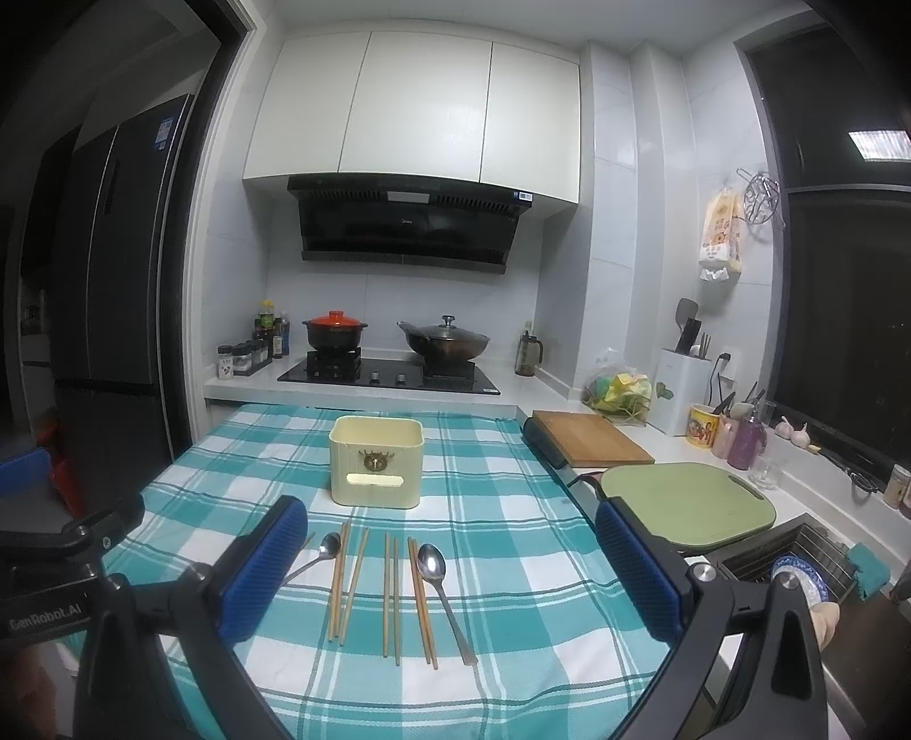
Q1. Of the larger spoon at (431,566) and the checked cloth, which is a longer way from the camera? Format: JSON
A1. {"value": "larger spoon"}

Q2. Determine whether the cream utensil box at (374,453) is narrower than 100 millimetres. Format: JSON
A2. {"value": false}

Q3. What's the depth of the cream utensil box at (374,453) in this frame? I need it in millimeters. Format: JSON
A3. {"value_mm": 557}

